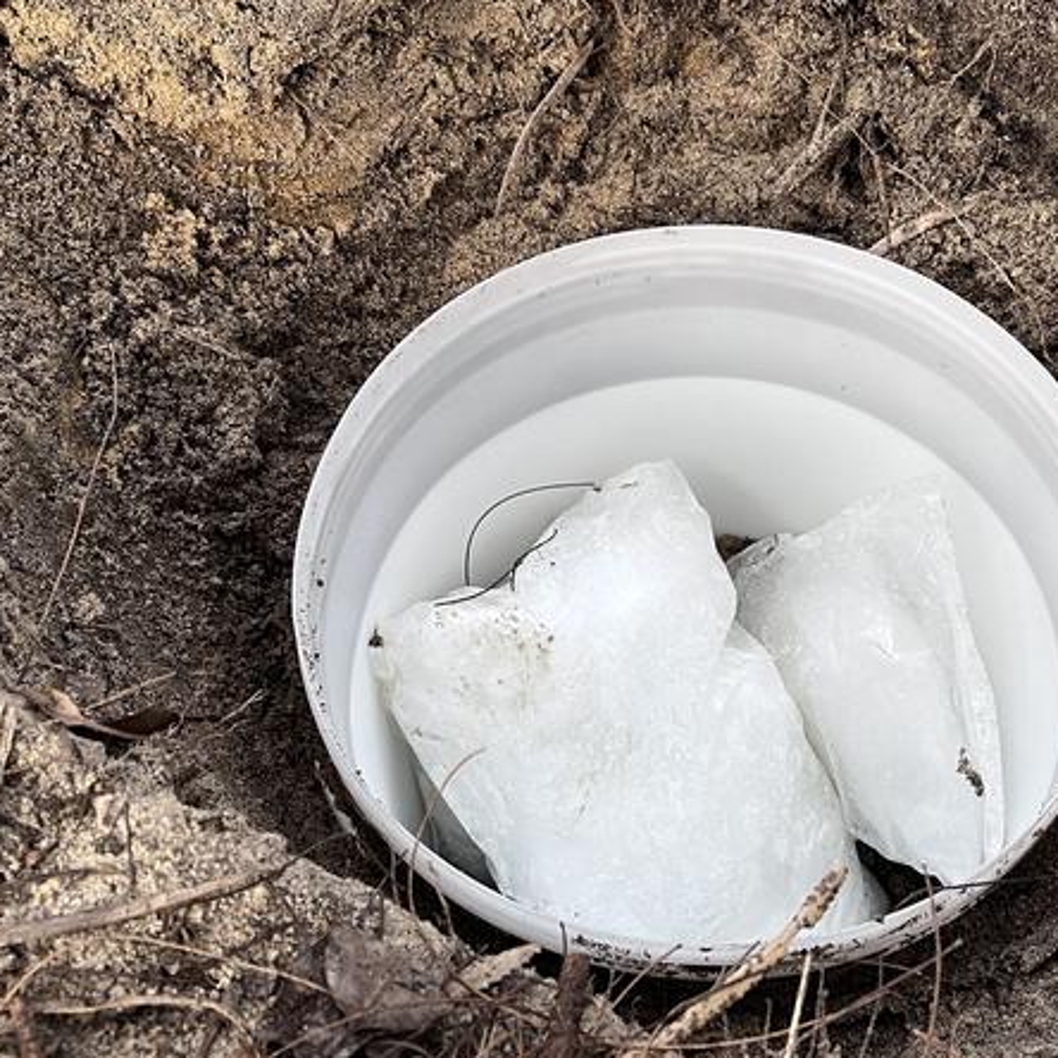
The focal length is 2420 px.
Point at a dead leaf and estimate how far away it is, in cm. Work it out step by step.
Pixel: (98, 727)
Edge pixels: (27, 701), (175, 725)
Apparent span = sqrt((175 - 27)^2 + (725 - 701)^2) = 150 px
Physical span: about 4.7 cm
Distance = focal length * physical span / apparent span = 2420 * 4.7 / 150 = 75.8 cm
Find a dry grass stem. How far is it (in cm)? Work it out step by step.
Pixel: (77, 518)
Edge pixels: (29, 668), (115, 349)
Apparent span = sqrt((115 - 29)^2 + (668 - 349)^2) = 330 px
Physical span: about 11.1 cm
Distance = focal length * physical span / apparent span = 2420 * 11.1 / 330 = 81.4 cm
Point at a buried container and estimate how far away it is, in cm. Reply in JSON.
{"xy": [758, 456], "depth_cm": 95.8}
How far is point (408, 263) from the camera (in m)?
0.908
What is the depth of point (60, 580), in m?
0.813
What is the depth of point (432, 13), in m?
0.876
